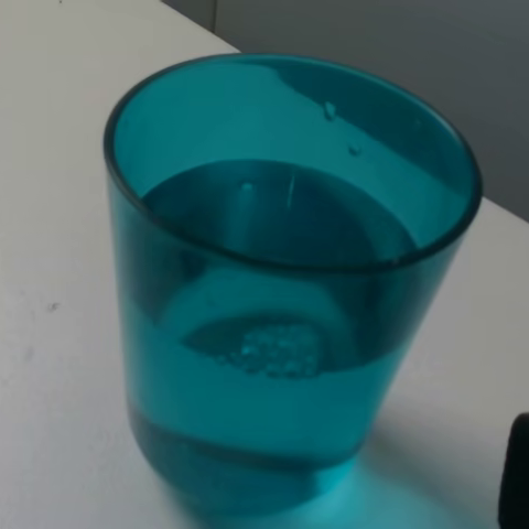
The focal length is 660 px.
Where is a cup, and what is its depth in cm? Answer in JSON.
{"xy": [290, 274], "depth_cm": 10.6}
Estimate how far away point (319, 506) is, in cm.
17.8
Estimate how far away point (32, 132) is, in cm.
28.4
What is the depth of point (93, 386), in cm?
19.8
